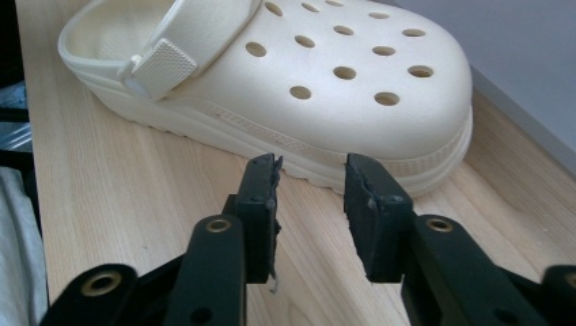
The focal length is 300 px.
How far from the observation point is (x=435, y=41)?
16.2 cm

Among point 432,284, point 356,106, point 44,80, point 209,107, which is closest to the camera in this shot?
point 432,284

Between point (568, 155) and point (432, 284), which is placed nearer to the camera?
point (432, 284)

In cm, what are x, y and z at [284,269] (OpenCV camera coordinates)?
(-0.1, 5.8, 16.0)

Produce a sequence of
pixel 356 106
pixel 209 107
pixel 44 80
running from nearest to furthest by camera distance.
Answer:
1. pixel 356 106
2. pixel 209 107
3. pixel 44 80

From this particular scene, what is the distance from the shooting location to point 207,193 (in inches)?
7.37

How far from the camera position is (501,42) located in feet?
0.630

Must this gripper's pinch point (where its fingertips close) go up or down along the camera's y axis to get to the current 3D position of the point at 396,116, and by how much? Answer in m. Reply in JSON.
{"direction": "up", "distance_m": 0.031}

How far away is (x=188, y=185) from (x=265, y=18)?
4.42 inches

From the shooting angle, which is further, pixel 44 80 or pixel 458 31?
pixel 44 80

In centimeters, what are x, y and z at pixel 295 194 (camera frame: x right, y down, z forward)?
(0.5, 1.9, 17.7)

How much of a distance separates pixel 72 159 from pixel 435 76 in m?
0.247

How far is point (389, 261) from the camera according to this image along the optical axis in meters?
0.078

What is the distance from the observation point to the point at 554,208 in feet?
0.498

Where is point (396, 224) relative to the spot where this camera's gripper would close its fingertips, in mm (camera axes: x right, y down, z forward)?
(19, 7, -38)

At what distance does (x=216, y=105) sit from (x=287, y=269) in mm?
100

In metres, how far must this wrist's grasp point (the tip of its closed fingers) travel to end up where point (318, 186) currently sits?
0.066

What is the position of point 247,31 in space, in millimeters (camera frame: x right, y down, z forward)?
(-21, -70, 157)

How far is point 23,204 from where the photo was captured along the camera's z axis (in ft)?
0.681

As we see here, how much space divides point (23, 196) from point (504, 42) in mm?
350

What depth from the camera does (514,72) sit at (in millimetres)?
181

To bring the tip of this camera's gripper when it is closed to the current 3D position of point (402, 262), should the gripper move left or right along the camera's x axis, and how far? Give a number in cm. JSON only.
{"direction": "right", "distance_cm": 2.2}

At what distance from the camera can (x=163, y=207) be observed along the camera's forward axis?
188 mm

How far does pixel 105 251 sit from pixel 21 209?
0.262 ft

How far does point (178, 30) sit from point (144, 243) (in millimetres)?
125

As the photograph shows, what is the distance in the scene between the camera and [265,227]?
0.078 metres

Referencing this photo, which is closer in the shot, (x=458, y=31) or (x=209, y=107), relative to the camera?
(x=209, y=107)
